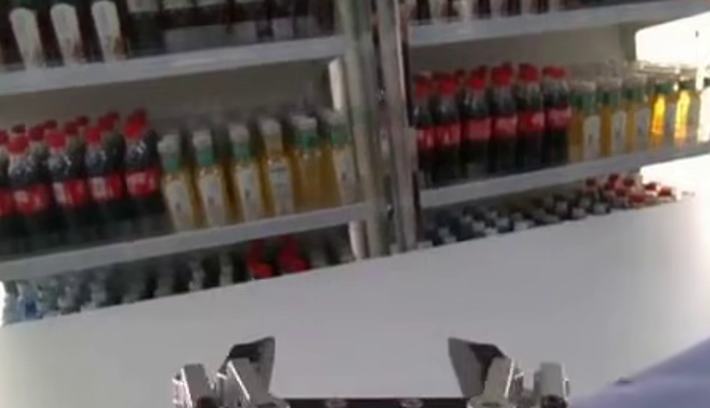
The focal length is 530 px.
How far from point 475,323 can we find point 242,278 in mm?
861

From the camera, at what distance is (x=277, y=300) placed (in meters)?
0.560

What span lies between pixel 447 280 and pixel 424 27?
0.771 meters

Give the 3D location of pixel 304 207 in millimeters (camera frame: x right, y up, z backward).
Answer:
(-116, -8, -1180)

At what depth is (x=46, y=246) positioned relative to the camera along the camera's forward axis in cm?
104.9

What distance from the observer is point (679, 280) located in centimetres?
52.4

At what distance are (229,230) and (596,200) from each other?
103.8 centimetres

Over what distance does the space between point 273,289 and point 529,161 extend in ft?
2.965

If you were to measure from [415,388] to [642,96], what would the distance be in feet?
4.052

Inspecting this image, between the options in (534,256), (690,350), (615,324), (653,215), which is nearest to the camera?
(690,350)

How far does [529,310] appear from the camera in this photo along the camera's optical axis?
0.490 m

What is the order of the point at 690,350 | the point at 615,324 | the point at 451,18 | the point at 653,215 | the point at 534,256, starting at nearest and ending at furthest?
the point at 690,350, the point at 615,324, the point at 534,256, the point at 653,215, the point at 451,18

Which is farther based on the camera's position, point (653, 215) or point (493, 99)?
point (493, 99)

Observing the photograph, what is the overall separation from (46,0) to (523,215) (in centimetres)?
126.6

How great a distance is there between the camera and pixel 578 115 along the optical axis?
1319 millimetres

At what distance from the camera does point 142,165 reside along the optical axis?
106.4cm

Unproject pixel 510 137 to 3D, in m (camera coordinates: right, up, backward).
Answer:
(0.368, 0.157, -1.269)

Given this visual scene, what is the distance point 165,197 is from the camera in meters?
1.093

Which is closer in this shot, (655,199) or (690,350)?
(690,350)

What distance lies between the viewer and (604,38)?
5.544ft

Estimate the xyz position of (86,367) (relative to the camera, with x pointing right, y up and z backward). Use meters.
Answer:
(-0.245, -0.149, -0.459)

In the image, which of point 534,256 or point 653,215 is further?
point 653,215

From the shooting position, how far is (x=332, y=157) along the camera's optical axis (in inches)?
46.13
